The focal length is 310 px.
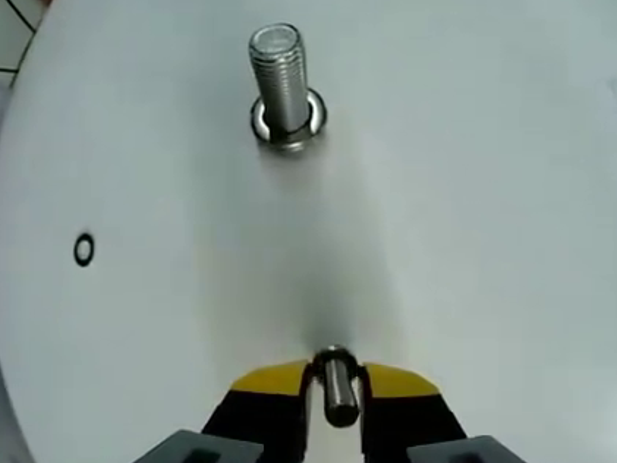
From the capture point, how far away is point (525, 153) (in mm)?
147

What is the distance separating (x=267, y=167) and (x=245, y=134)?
0.077 feet

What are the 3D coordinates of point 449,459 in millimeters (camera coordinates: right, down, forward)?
(31, 52, 51)

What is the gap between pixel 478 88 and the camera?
0.509 feet

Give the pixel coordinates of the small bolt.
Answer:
(340, 394)

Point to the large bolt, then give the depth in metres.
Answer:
(280, 85), 0.103 metres

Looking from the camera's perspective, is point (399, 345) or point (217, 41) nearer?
point (399, 345)

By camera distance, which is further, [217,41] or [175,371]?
[217,41]

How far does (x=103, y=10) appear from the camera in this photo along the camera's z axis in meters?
0.19

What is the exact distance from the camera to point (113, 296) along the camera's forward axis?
141 mm

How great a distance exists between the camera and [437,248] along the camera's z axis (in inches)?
5.49

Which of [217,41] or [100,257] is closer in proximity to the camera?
[100,257]

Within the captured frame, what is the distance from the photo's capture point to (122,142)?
157mm

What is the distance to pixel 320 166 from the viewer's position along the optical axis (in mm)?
149

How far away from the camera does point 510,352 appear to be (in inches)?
5.02

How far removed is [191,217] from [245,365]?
76mm

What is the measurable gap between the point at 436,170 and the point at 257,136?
0.297ft

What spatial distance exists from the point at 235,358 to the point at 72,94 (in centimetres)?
22.2

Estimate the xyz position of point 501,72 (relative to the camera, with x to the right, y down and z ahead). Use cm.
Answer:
(12.7, -10.6, 15.8)
